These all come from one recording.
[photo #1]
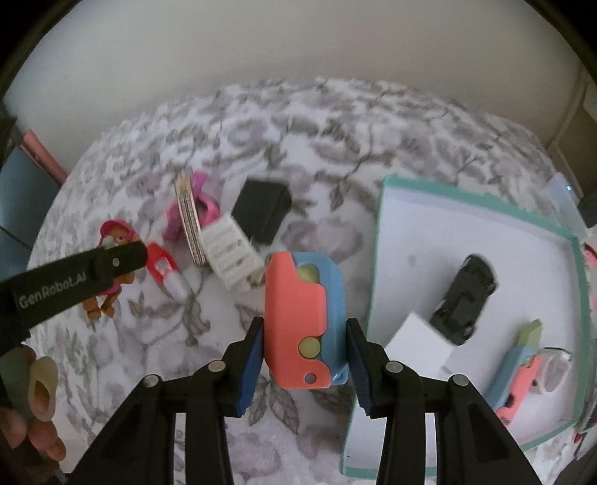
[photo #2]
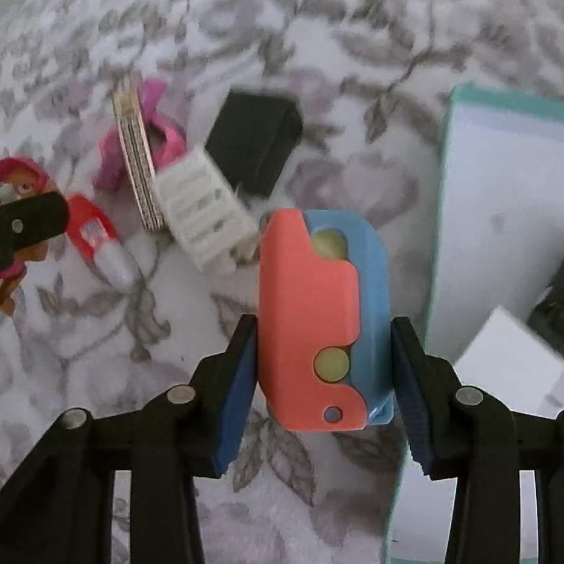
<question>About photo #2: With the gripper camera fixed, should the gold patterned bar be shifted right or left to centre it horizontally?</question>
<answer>Right.</answer>
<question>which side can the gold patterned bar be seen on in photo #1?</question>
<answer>Left.</answer>
